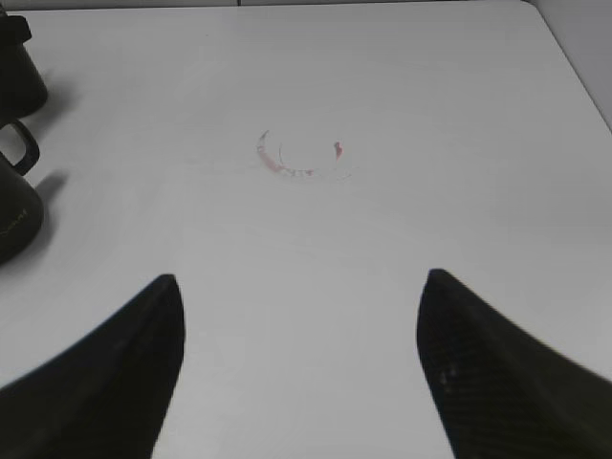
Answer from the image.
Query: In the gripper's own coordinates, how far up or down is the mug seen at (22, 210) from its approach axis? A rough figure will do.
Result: down: 8 centimetres
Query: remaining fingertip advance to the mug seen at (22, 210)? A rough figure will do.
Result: ~25 centimetres
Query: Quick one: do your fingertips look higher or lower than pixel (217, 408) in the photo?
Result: higher
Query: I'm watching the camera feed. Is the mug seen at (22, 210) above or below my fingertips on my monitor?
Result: above
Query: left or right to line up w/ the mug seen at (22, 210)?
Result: left
